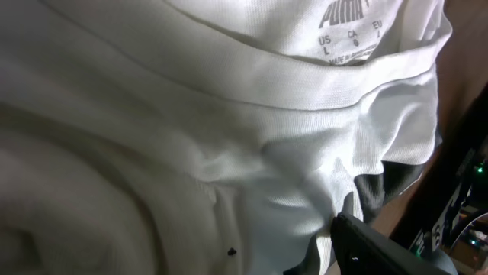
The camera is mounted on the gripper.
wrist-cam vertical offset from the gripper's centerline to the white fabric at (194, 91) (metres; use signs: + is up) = 0.046
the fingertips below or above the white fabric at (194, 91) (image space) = below
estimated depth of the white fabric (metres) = 0.096
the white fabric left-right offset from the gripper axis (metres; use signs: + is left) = 0.019
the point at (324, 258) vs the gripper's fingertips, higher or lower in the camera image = lower
